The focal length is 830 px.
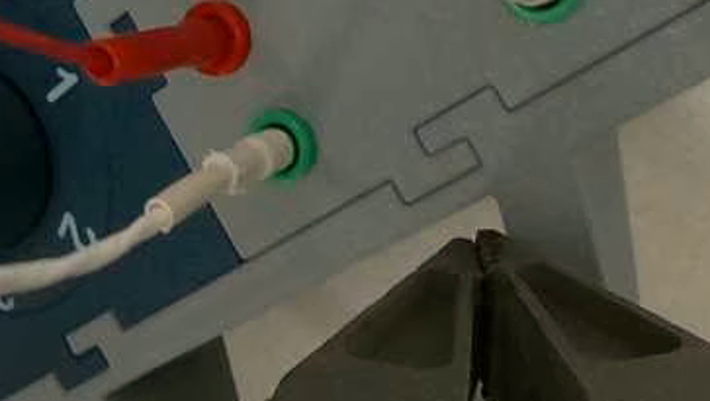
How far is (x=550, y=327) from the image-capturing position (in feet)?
0.32

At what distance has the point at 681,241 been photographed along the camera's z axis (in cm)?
20.7

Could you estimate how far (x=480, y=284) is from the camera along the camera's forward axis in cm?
11.8

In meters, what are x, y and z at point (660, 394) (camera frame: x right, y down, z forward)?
(0.030, 0.019, 0.080)

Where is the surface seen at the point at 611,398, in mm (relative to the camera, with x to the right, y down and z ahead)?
(25, 19, 81)

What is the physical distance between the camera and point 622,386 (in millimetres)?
83

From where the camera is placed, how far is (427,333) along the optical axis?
0.10 metres

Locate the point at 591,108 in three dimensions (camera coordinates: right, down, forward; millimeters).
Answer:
(39, -15, 134)

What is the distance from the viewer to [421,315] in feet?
0.33

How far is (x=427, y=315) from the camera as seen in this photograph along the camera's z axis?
0.10 metres

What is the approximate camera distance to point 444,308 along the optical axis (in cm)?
10.4

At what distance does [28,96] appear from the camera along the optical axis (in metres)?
0.18
